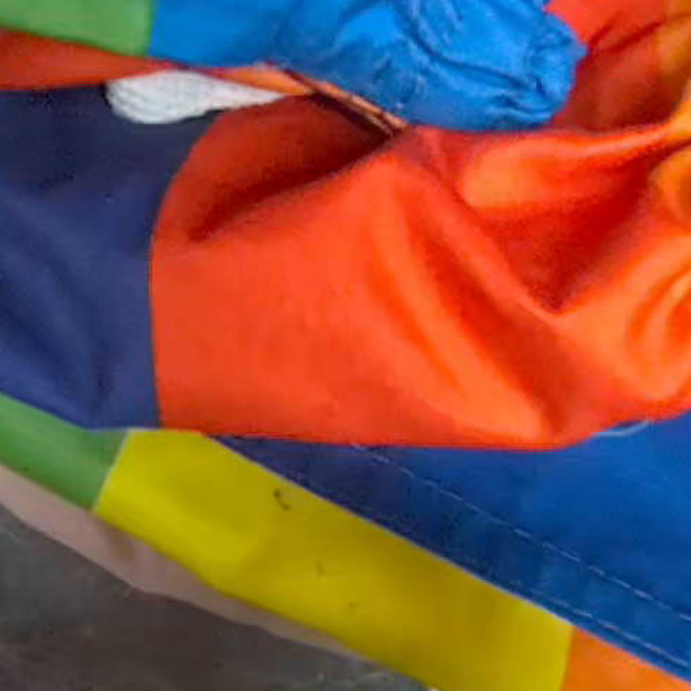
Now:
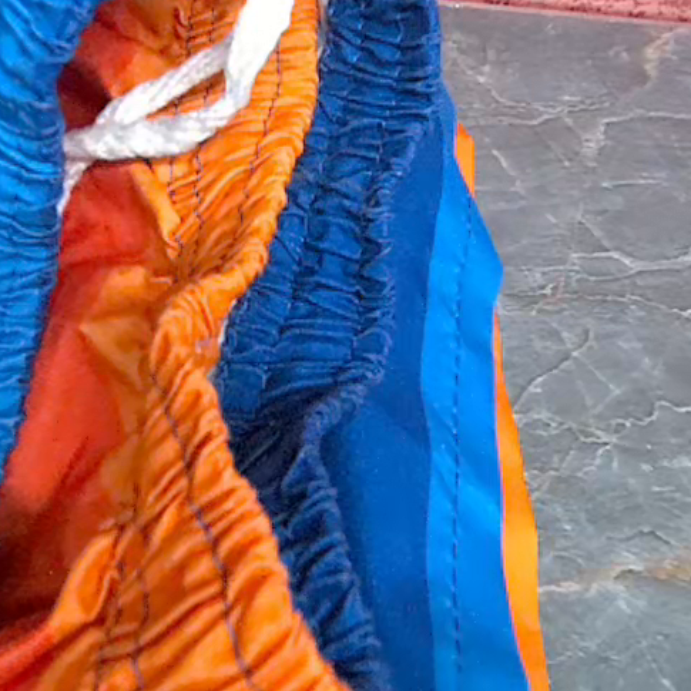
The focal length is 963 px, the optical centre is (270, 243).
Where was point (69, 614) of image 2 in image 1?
[685, 123]
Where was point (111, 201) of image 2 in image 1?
out of view
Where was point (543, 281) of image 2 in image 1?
out of view
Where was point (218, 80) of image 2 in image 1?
out of view
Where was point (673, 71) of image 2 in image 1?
out of view
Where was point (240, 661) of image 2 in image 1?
out of view
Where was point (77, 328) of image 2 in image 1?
out of view
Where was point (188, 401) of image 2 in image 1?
out of view
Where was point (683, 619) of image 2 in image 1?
out of view
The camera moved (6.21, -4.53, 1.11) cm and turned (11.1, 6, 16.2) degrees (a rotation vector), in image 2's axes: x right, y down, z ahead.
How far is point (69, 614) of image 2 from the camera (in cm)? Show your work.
In image 1: (685, 123)
Lens distortion: small, but non-square pixels can throw off triangulation
Depth by eye ≈ 11.8 cm
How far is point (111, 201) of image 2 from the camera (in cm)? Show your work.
In image 1: out of view, so can't triangulate
Depth by eye ≈ 15.8 cm
